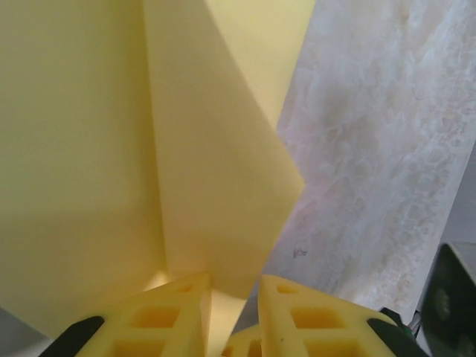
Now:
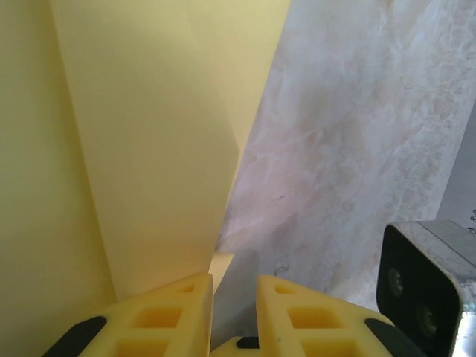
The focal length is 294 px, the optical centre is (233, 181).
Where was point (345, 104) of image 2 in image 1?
[362, 106]
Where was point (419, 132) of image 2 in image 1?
[428, 143]
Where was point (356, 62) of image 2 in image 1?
[374, 70]
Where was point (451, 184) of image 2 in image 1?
[459, 202]
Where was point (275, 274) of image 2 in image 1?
[294, 255]
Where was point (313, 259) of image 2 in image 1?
[327, 249]
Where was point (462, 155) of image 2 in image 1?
[469, 173]
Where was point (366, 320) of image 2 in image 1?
on the gripper
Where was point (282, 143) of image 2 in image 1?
[308, 133]
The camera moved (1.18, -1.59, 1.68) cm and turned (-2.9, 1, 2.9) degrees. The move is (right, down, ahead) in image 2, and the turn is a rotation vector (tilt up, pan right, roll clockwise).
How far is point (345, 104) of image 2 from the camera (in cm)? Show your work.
Same point in image 1: (362, 106)
Lens distortion: small
Without the rotation = (362, 106) rotated by (2.9, -1, -2.9) degrees = (353, 84)
Shift in y = 84 − 104 = -20 px
Pixels from centre = 84 − 181 = -97 px
Depth = (focal length × move down − pixels from centre × move ahead) / shift = (294 × (-1.59) − (-97) × 1.68) / (-20) = (-467.46 − (-162.96)) / (-20) = -304.5 / (-20) = 15.2 cm
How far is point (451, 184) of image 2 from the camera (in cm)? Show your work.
Same point in image 1: (459, 202)
Lens distortion: small
Without the rotation = (459, 202) rotated by (2.9, -1, -2.9) degrees = (451, 176)
Shift in y = 176 − 184 = -8 px, too small to triangulate
Depth by eye ≈ 52.2 cm
